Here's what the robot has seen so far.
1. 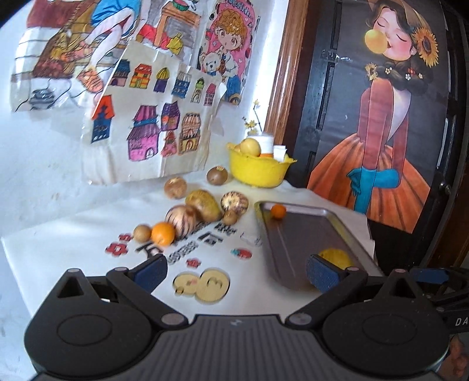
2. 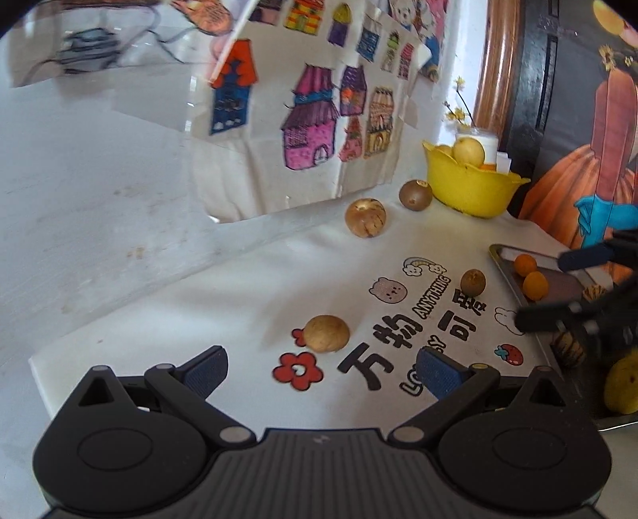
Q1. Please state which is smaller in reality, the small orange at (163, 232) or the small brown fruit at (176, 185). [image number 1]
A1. The small orange.

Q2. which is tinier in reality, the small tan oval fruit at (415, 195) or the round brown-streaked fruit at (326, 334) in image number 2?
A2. The round brown-streaked fruit.

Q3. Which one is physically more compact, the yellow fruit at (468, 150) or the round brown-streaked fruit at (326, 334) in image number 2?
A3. The round brown-streaked fruit.

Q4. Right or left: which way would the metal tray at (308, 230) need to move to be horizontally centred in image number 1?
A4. Left.

